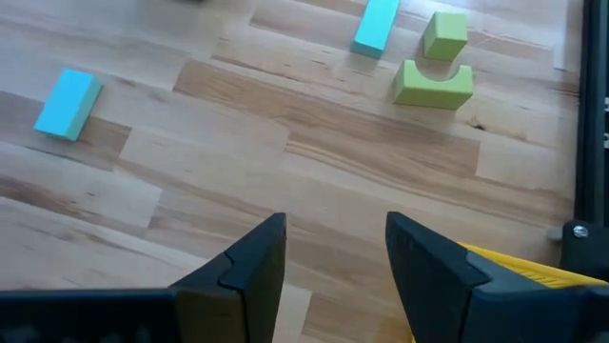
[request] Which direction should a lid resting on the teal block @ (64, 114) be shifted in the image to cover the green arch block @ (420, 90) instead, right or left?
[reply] right
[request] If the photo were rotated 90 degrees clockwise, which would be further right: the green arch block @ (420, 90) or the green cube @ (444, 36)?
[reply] the green cube
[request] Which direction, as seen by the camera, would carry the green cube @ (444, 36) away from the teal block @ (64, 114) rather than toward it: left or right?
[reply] right
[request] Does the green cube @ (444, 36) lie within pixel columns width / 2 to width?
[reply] yes
